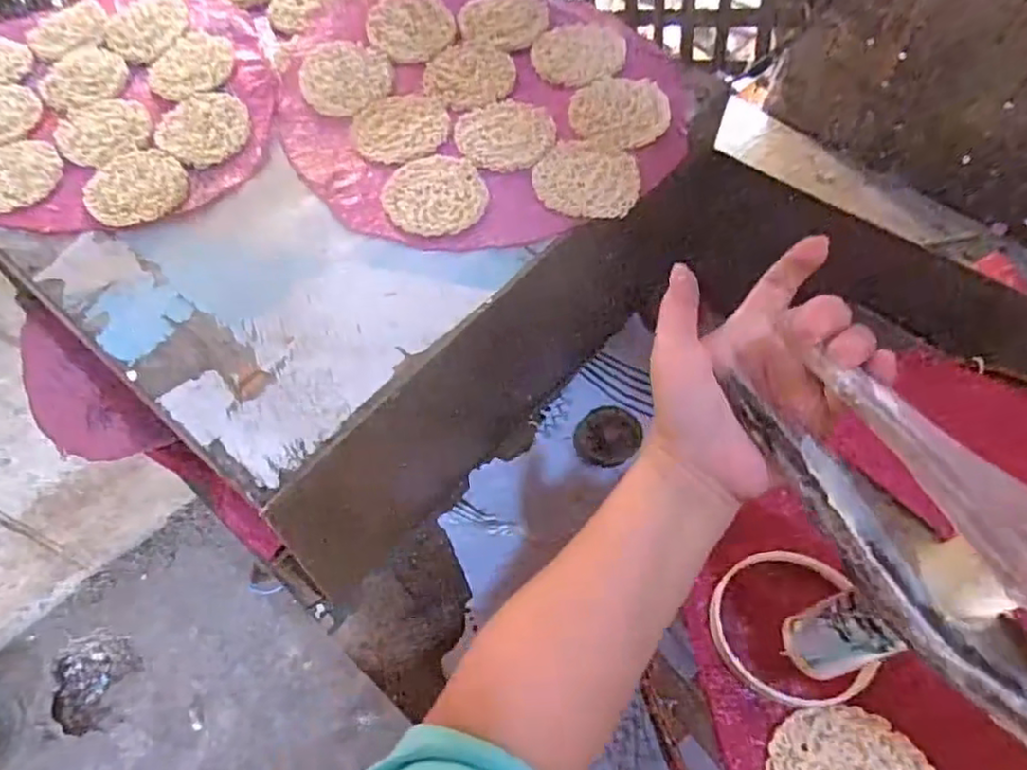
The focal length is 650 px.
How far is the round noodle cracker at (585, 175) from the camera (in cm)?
50.3
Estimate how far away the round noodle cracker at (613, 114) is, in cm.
53.4
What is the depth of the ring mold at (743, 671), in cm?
37.7
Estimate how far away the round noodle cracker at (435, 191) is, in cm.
51.1
